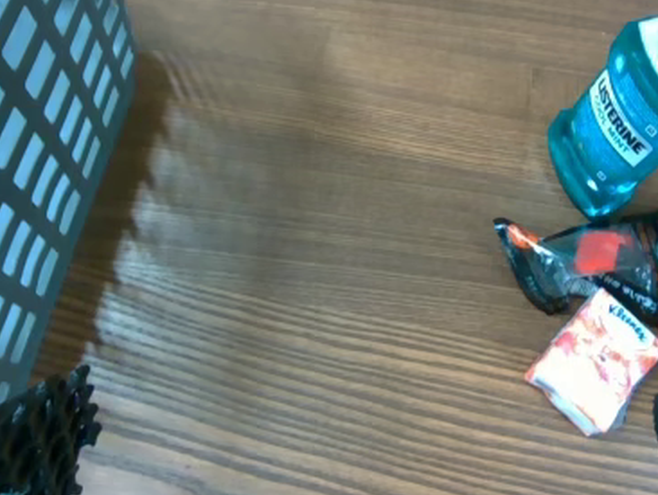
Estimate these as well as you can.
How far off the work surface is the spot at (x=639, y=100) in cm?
Around 11.6 cm.
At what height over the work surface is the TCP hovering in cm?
Around 27.5 cm.
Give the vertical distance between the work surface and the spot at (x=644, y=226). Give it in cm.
Around 1.6 cm.
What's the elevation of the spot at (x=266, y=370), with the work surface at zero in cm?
Around 0.0 cm.
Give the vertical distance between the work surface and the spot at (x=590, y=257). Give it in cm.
Around 2.8 cm.
